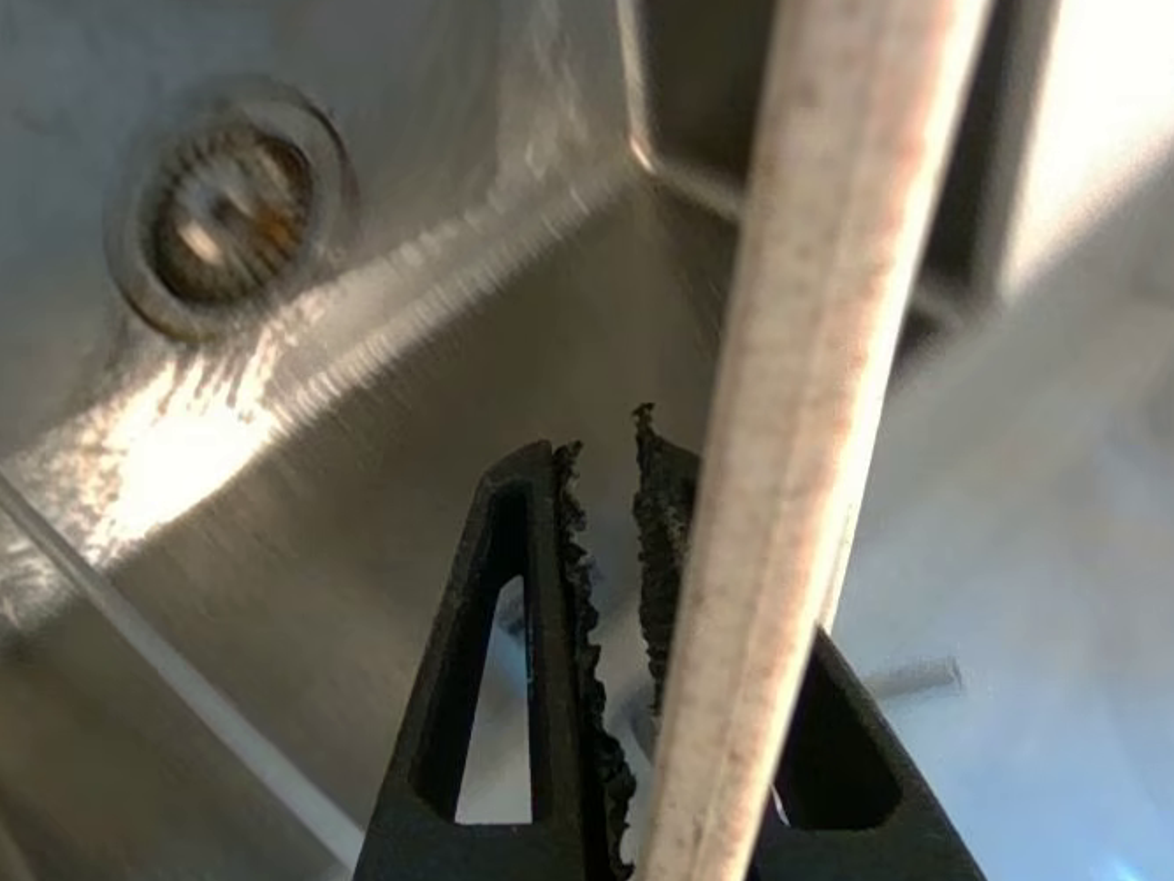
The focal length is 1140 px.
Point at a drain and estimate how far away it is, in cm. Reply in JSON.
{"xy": [218, 240], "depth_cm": 49.0}
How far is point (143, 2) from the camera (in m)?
0.416
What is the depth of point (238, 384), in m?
0.533
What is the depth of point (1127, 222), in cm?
58.6
